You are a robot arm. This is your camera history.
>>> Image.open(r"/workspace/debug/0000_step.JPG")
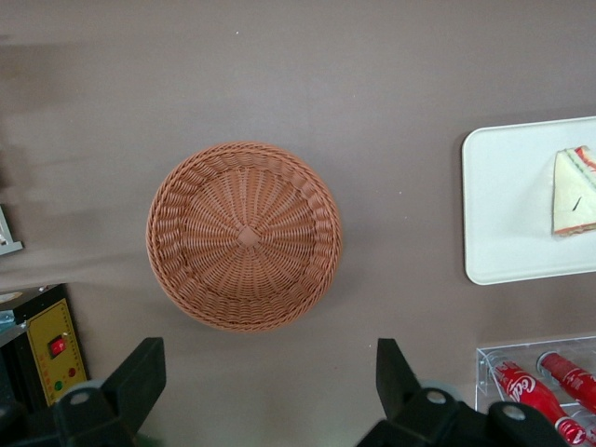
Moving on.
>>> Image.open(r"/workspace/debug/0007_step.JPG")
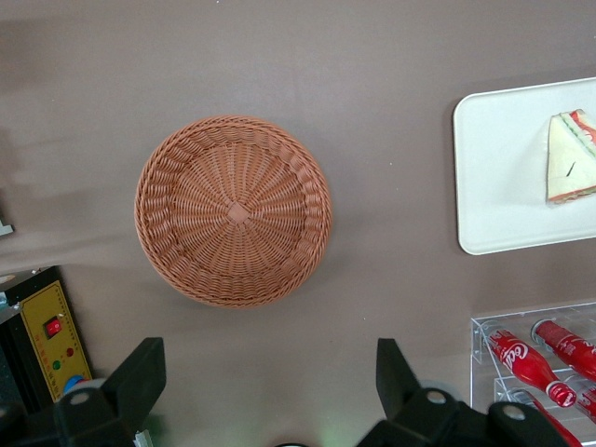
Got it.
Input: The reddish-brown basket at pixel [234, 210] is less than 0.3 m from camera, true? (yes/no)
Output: No
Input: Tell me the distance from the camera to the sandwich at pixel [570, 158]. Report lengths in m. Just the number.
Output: 0.553
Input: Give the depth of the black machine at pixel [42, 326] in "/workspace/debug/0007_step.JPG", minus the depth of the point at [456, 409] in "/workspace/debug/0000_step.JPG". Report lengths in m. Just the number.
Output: 0.435
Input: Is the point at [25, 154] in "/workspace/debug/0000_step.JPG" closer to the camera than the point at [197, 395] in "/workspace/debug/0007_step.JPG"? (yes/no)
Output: Yes
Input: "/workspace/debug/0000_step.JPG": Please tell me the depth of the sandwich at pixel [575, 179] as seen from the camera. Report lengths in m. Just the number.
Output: 0.566
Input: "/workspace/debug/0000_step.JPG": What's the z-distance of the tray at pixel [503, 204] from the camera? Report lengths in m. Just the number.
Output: 0.610
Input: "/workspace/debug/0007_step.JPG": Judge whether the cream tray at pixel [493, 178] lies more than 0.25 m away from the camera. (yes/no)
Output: Yes
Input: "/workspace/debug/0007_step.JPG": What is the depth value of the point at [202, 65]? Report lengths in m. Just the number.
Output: 0.544
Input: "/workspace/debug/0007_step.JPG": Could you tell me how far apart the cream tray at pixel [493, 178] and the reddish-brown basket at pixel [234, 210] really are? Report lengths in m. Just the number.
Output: 0.434
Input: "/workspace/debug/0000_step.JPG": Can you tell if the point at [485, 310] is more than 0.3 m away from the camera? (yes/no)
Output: Yes
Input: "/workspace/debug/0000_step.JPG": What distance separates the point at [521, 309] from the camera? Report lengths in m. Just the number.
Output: 0.645
